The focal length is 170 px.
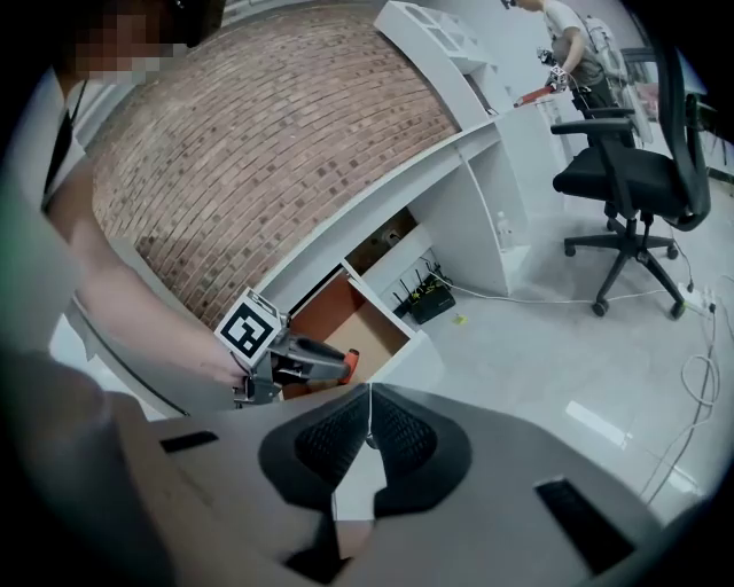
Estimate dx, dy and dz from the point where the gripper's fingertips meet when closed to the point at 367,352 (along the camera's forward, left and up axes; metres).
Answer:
(0.301, 0.001, -0.084)

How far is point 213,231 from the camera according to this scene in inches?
25.46

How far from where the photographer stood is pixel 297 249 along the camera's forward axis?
300 mm

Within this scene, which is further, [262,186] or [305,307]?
[262,186]

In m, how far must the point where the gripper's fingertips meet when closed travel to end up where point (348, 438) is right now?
0.038

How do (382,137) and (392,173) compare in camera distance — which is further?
(382,137)

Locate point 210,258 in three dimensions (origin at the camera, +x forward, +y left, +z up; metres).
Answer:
(0.672, 0.799, 0.186)

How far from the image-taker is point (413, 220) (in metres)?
1.003

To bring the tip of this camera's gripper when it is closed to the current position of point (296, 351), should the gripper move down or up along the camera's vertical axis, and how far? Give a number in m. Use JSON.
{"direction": "down", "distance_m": 0.025}

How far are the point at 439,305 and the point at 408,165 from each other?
0.760m

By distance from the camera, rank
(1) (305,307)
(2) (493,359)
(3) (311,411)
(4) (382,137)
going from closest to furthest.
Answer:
1. (3) (311,411)
2. (1) (305,307)
3. (2) (493,359)
4. (4) (382,137)

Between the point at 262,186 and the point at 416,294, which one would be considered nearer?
the point at 262,186

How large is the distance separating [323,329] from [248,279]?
60.5 centimetres

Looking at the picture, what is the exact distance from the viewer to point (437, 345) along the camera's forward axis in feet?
2.668

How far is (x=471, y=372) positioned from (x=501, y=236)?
0.700 m

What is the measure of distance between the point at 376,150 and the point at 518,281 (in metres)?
1.062

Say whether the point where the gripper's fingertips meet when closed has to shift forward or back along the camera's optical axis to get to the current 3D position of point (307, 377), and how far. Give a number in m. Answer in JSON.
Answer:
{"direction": "forward", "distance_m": 0.120}

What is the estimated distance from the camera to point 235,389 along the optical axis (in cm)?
21.1

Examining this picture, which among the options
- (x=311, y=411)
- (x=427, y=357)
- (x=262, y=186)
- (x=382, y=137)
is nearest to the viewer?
(x=311, y=411)

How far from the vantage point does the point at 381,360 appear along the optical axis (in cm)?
37.5

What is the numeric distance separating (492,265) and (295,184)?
1022mm

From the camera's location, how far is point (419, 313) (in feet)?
3.283

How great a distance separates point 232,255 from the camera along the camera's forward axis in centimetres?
71.4

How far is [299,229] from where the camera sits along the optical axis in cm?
81.6

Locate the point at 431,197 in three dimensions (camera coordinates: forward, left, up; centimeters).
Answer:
(69.3, -27.1, 43.9)

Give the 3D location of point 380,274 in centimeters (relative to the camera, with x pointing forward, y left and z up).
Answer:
(90.5, -4.8, 11.1)

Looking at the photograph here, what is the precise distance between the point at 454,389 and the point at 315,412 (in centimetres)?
73.8
